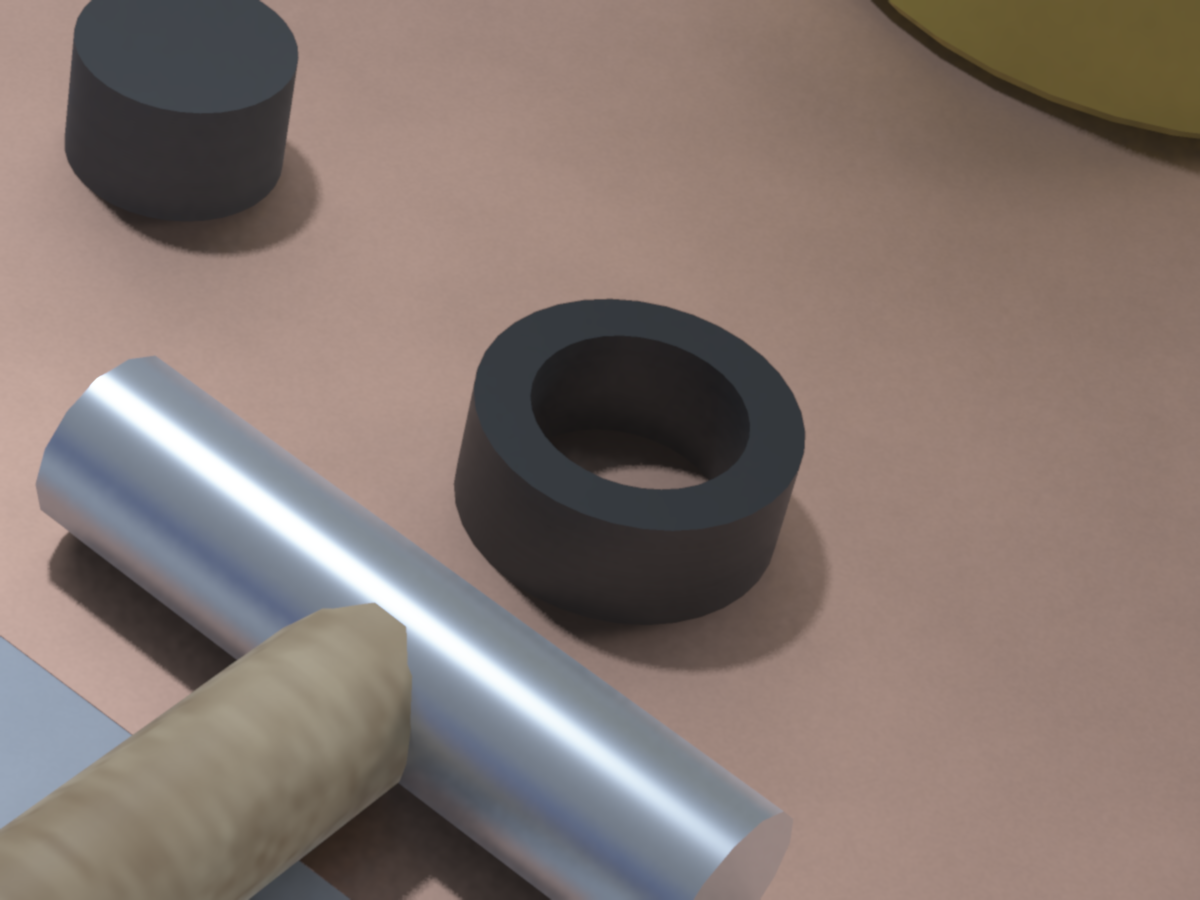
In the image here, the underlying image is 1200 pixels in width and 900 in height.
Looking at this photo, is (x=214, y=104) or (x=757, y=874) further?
(x=214, y=104)

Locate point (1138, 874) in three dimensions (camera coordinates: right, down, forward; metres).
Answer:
(0.073, 0.058, 0.450)

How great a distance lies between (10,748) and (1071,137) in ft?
0.762

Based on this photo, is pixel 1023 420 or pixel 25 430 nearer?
pixel 25 430

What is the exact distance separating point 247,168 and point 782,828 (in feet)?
0.499

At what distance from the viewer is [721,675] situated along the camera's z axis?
1.520 ft

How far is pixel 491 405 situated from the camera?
46.7cm

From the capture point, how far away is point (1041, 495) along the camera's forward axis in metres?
0.503

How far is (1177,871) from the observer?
45.2cm

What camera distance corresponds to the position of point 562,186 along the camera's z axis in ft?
1.761

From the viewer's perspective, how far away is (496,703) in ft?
1.370

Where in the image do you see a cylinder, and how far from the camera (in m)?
[180,104], 0.500 m

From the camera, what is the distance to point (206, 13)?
51.7 centimetres

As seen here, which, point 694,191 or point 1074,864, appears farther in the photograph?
point 694,191

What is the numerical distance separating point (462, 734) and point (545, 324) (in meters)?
0.084

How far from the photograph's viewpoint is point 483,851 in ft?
1.418

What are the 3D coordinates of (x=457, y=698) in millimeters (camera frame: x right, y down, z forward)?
(-18, 31, 419)

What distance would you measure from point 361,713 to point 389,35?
17.7 cm
